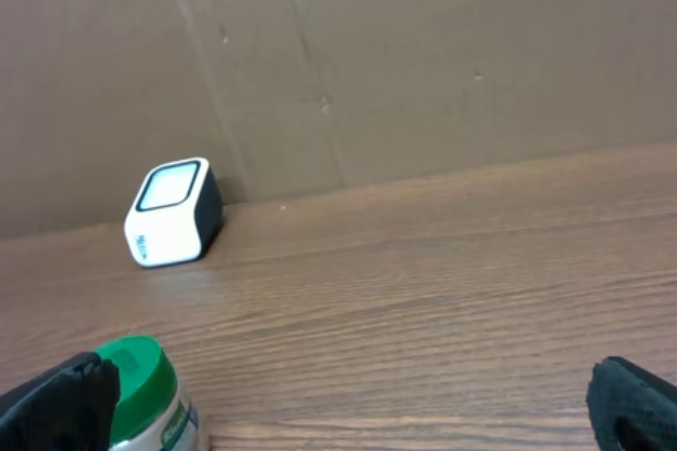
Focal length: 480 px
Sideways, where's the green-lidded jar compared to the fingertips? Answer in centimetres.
11.4 cm left, more or less.

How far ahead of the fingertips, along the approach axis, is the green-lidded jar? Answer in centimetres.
Around 11.6 cm to go.

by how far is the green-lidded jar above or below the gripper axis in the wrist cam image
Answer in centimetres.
Looks like 15.3 cm down.

